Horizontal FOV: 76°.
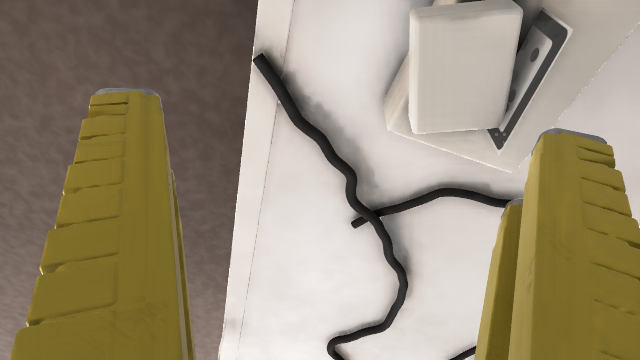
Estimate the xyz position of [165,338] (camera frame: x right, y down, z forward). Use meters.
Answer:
(-0.025, 0.025, 0.065)

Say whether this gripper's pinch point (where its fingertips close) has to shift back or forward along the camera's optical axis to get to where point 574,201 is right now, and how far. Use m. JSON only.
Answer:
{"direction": "back", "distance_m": 0.046}

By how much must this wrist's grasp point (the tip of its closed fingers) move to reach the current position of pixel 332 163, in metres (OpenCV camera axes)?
(0.004, -0.010, 0.278)

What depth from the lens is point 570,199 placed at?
0.331ft

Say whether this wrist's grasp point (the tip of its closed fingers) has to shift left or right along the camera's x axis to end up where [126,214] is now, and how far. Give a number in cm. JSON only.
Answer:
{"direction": "left", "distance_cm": 4.9}

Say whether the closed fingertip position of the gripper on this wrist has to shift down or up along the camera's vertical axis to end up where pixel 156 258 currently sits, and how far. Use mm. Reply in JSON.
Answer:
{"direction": "down", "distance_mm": 22}

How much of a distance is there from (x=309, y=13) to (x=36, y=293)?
0.328m

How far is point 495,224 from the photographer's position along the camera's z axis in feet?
1.611

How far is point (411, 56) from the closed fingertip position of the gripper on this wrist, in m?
0.181

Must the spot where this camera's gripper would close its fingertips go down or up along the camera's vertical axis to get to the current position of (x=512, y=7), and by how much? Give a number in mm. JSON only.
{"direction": "up", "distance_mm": 105}

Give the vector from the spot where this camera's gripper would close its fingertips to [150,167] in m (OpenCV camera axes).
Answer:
(-0.050, 0.004, -0.047)

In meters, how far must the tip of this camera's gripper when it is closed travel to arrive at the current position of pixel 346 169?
0.282

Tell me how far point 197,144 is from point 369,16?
1.081 meters

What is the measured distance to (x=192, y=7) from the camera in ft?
3.504

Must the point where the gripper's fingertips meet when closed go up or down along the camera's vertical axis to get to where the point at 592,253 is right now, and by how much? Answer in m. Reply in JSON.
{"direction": "down", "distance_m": 0.022}

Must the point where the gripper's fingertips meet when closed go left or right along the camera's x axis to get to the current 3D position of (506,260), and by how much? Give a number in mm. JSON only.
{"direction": "right", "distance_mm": 49}

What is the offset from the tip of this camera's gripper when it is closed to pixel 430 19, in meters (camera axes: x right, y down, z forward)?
(0.064, -0.099, 0.122)

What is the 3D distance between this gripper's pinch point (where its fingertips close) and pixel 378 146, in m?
0.290

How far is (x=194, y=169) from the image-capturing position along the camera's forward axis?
1399mm

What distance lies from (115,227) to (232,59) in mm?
1145
